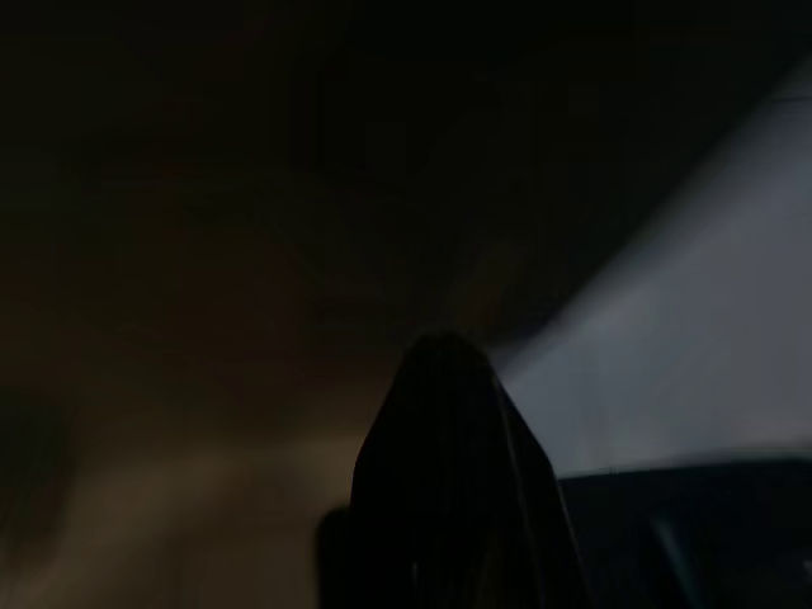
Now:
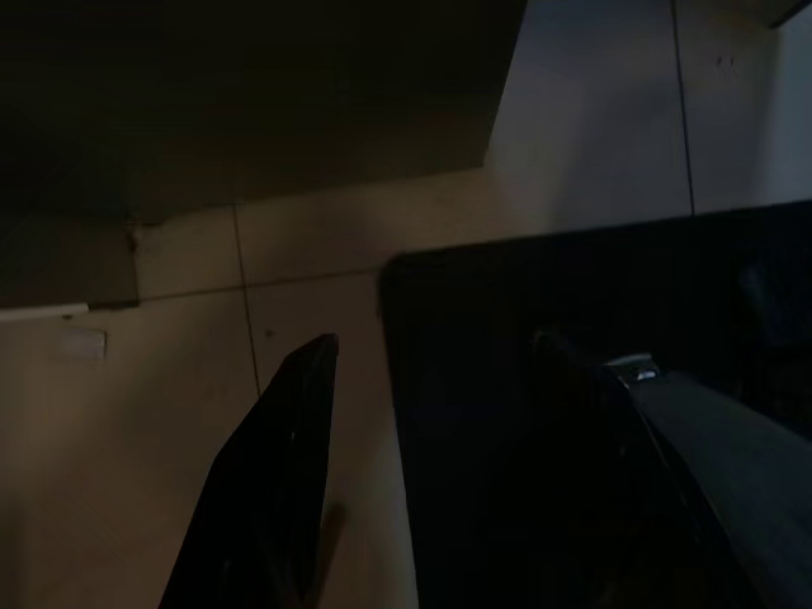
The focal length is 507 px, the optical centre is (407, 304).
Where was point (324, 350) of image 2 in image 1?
on the gripper
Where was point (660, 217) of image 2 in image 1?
[574, 472]
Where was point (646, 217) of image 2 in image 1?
[561, 472]
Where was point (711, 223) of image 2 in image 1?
[618, 481]
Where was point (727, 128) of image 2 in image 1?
[623, 398]
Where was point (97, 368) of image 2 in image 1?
out of view
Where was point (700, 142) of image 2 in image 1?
[602, 408]
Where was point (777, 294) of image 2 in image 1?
[683, 553]
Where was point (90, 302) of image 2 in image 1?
[11, 532]
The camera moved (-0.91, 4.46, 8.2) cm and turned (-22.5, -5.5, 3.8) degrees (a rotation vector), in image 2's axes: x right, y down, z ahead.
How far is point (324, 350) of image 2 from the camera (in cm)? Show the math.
Match in image 1: it moves with the camera, so can't triangulate
Depth by eye ≈ 9.8 cm
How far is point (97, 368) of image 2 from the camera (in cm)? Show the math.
Match in image 1: out of view, so can't triangulate
Depth by eye ≈ 70.6 cm
